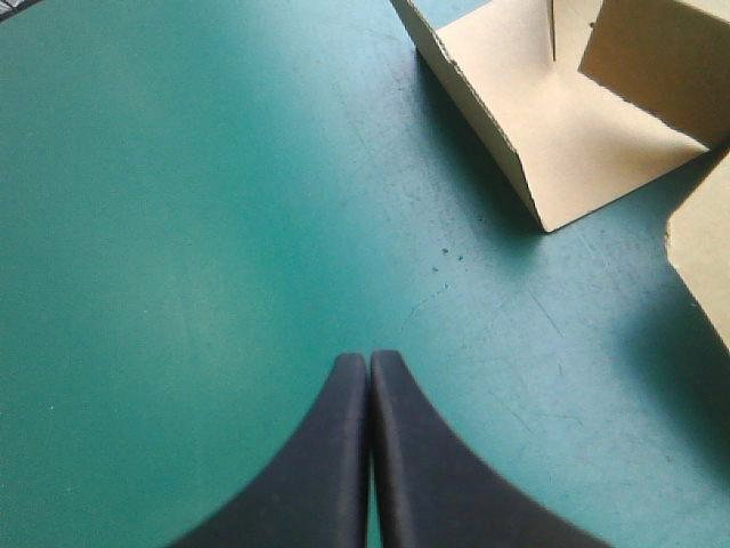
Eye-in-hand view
### From the camera's point of view, which is nearer: pixel column 257, row 228 or pixel column 670, row 464?
Pixel column 670, row 464.

### From the camera's point of view, which is nearer: pixel column 172, row 473 or pixel column 111, row 74?
Pixel column 172, row 473.

### From the camera's point of view, which is nearer: pixel column 706, row 367 or pixel column 155, row 360?
Pixel column 706, row 367.

### how far away is pixel column 616, row 515 from the camera in this shot
In cm, please. No need to be exact.
28 cm.

### Based on this photo, what's the distance between pixel column 111, row 74 and pixel column 616, row 515 in cm? No need to be exact.
51 cm.

### Checking: how far is pixel column 670, row 464 from pixel column 706, row 367 in cm? No need to be exact.
5 cm.

### Quick check: how far is pixel column 172, row 473 from pixel column 155, row 360 in cm? No need to be exact.
7 cm.

